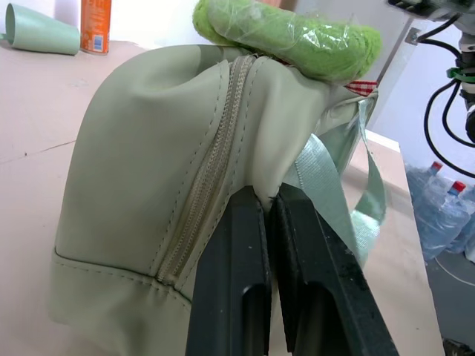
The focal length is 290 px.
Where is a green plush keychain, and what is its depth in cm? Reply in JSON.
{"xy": [334, 52], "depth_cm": 10.4}
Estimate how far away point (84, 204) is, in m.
0.11
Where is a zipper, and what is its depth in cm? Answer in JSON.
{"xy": [210, 176], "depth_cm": 9.8}
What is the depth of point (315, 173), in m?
0.11
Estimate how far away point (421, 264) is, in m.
0.30
